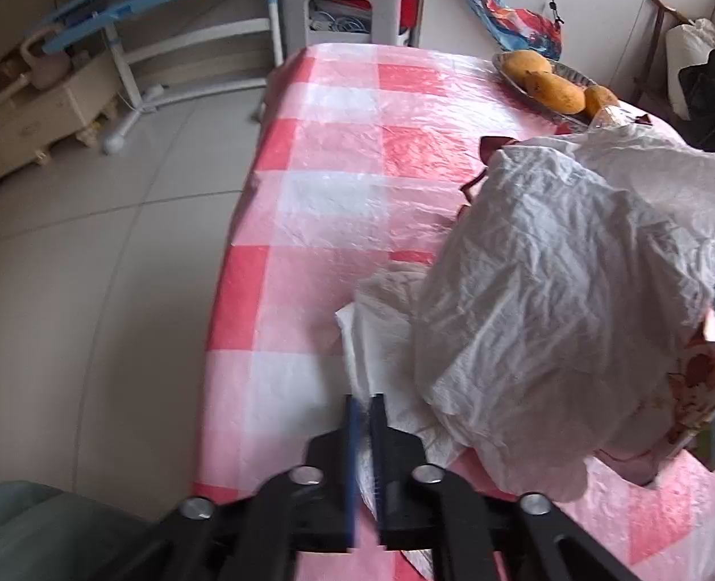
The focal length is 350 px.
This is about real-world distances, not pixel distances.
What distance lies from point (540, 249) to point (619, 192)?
0.117ft

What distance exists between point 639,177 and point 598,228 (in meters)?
0.026

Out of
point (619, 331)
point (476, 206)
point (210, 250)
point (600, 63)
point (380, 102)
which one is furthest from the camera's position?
point (600, 63)

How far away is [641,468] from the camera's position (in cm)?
6.9

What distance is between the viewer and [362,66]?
267mm

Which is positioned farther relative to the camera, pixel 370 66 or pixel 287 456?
pixel 370 66

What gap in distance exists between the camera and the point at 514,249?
9.4cm

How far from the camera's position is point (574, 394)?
90mm

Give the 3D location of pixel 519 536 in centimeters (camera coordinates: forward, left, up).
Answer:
(5.7, -3.6, -5.3)

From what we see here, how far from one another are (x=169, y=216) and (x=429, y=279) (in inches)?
31.63

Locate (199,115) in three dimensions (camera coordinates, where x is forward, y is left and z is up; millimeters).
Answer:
(979, 520, 593)

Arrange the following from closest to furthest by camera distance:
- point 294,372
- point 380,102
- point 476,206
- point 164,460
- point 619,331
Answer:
point 619,331 → point 476,206 → point 294,372 → point 380,102 → point 164,460

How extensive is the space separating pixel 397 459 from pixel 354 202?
0.433 feet

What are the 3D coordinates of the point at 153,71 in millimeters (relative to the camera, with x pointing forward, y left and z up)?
(1042, 824, 912)

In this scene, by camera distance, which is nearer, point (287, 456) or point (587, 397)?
point (587, 397)

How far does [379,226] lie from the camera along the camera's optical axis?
0.566ft

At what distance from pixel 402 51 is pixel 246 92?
3.184ft

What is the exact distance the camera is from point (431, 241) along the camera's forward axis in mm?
170

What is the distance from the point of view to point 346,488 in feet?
0.250

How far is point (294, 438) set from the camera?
0.119 m

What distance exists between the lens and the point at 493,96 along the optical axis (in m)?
0.255

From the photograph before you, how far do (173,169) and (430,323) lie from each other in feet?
3.149

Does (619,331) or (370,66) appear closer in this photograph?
(619,331)
